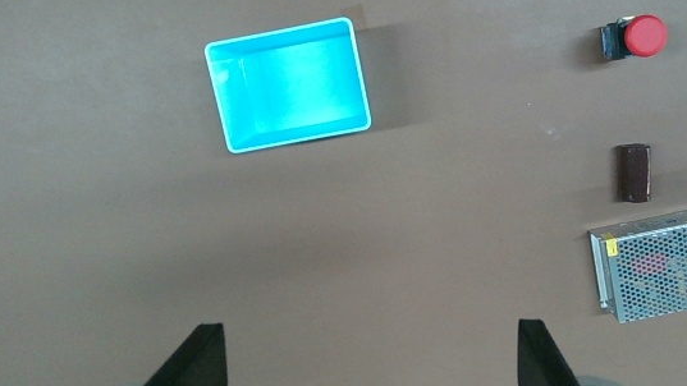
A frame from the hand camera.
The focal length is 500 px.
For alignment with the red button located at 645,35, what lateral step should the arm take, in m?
0.235 m right

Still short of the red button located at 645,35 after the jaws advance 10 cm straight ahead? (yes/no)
yes

